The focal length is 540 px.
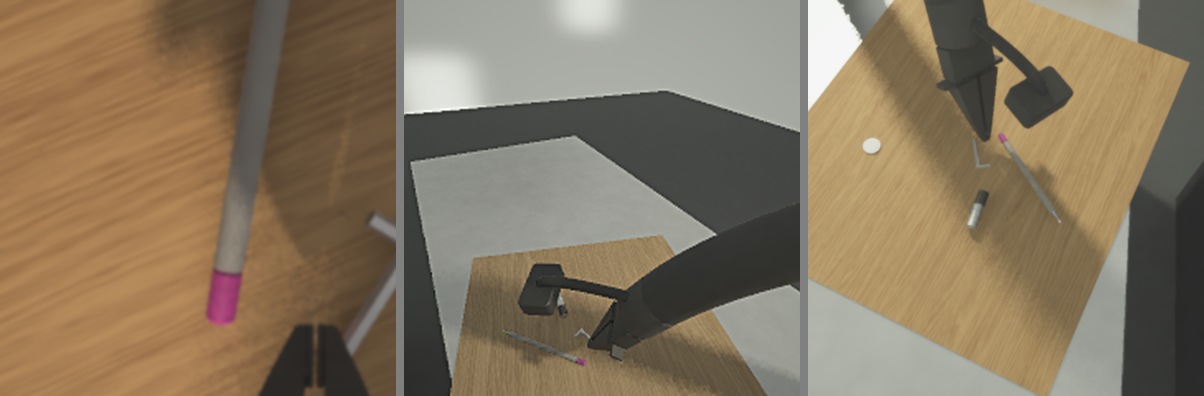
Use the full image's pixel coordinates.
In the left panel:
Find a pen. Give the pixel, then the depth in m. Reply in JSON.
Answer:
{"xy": [269, 26], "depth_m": 0.127}

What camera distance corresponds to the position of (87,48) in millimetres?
139

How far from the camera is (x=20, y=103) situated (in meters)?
0.14

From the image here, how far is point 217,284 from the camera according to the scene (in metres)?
0.14

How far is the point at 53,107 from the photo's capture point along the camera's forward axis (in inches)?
5.60

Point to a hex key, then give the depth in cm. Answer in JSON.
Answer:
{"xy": [389, 276], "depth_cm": 14.0}

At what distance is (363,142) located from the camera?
5.44 inches
